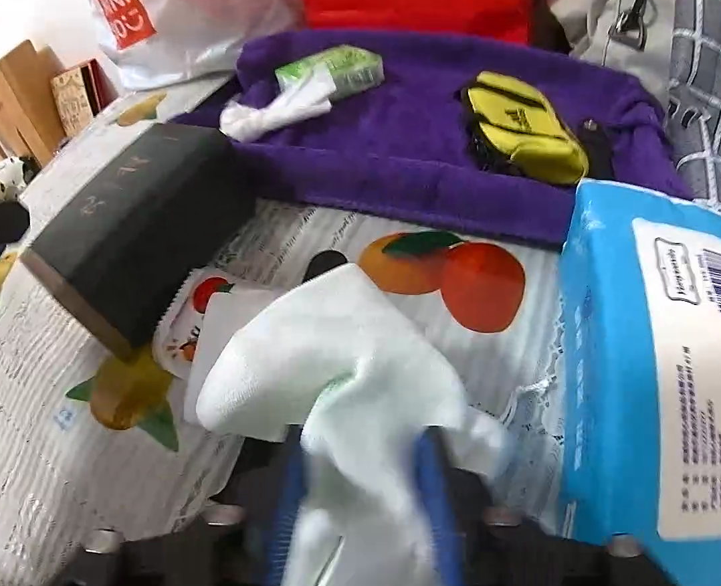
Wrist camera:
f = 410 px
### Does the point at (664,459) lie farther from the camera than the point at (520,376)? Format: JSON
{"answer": false}

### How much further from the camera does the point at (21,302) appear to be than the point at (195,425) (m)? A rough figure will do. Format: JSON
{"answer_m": 0.07}

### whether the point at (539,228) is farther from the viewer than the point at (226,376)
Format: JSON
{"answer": true}

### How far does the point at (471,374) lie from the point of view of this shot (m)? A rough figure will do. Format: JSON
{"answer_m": 0.17}

